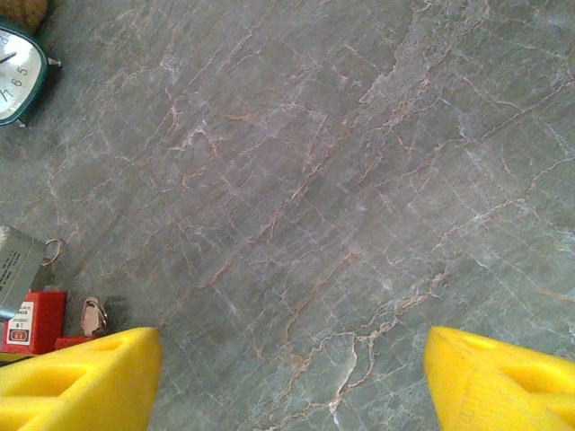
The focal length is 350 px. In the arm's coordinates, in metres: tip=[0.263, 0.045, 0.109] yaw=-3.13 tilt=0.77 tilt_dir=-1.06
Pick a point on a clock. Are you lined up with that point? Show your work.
Clock: pixel (24, 63)
Spot straight below the gripper: (372, 316)
Gap right in the picture ≈ -0.278 m
Gap up in the picture ≈ 0.201 m
Picture right, in the arm's axes = (cos(yaw), sin(yaw)) = (cos(-3.13), sin(-3.13)) = (-1.000, -0.012)
Picture up, in the arm's axes = (-sin(yaw), cos(yaw)) = (0.012, -1.000)
Move = gap right × picture right + gap up × picture up = -0.278 × (-1.000, -0.012) + 0.201 × (0.012, -1.000) = (0.280, -0.198) m
Target = tip + move = (0.263, 0.045) + (0.280, -0.198) = (0.543, -0.153) m
Distance to move = √(0.280² + (-0.198)²) = 0.343 m
Lined up (within 0.02 m)? 0.343 ≥ 0.02, so no
